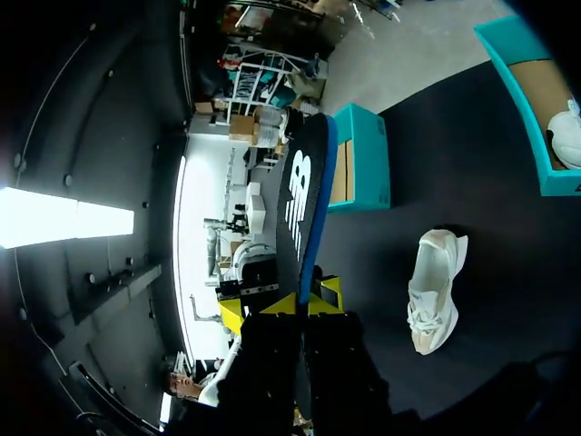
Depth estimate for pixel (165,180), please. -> ~386 centimetres
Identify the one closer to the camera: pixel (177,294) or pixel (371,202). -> pixel (371,202)
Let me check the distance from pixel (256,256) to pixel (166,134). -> ~553 centimetres
